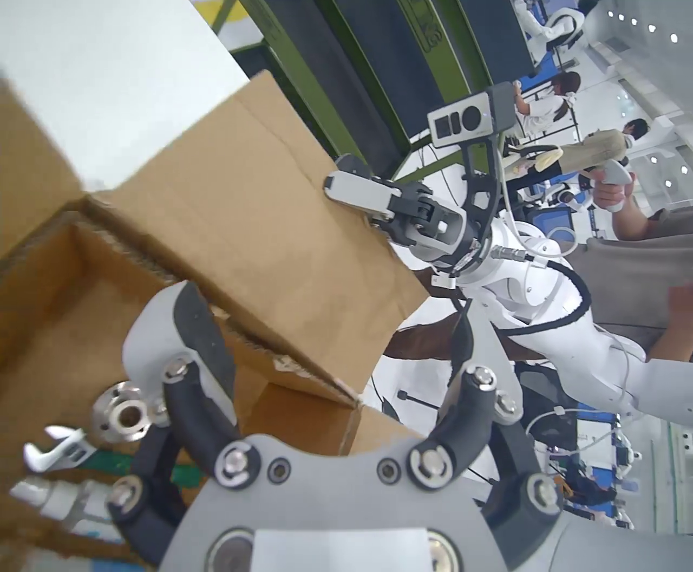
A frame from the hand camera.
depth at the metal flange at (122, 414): 8 inches
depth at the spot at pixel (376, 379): 57 inches
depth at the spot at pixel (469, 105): 8 inches
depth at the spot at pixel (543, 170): 99 inches
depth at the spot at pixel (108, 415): 8 inches
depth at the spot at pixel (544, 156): 90 inches
